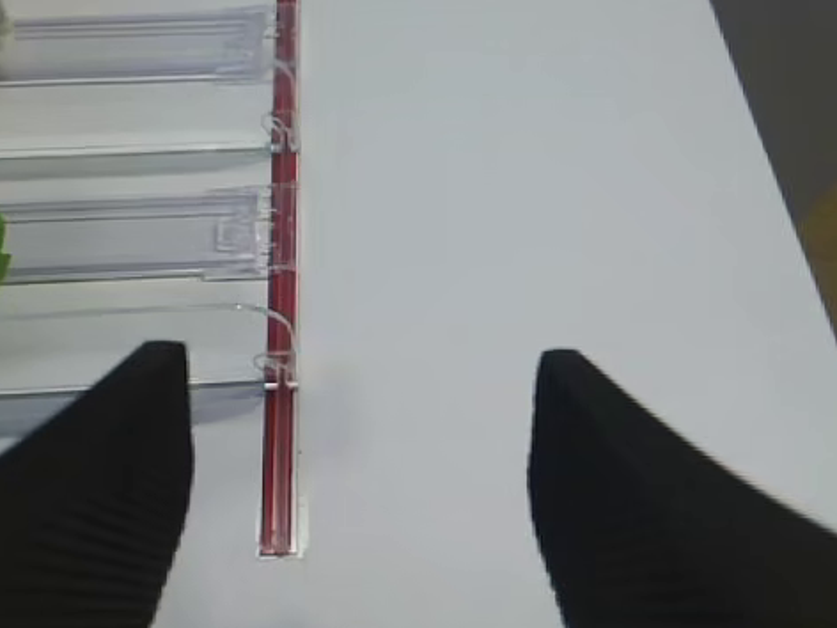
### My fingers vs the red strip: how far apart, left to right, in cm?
3 centimeters left

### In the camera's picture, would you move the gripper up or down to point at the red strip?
down

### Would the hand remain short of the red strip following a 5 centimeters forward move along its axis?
yes

